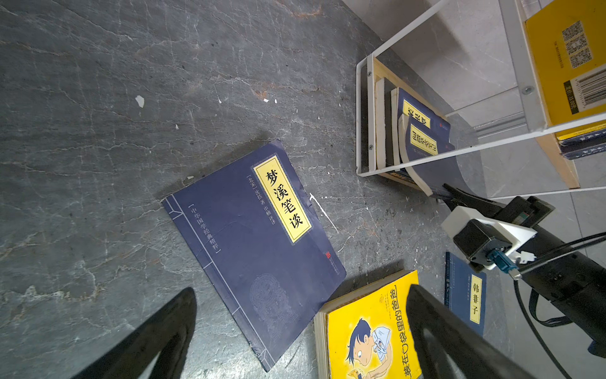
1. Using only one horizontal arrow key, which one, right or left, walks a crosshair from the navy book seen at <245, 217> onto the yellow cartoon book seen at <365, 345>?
right
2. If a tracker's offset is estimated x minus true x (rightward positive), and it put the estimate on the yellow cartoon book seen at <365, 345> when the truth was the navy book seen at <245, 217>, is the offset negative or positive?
positive
